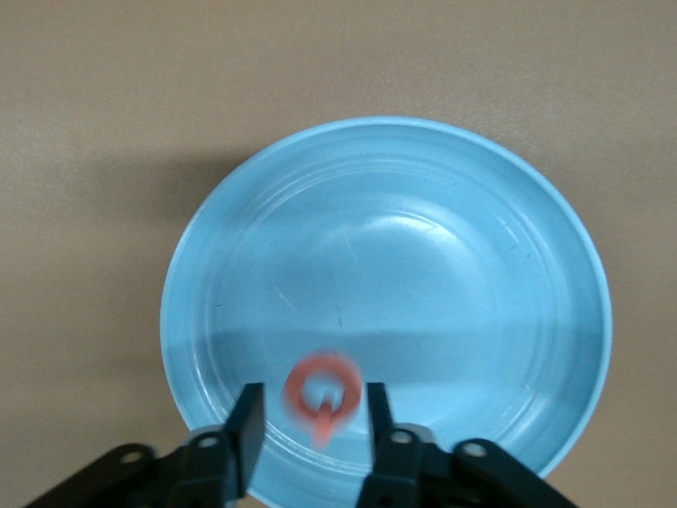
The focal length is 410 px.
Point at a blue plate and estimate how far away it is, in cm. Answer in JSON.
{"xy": [423, 213], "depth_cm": 18.6}
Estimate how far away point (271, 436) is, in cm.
20.8
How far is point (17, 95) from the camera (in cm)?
18.9
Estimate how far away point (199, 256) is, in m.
0.183
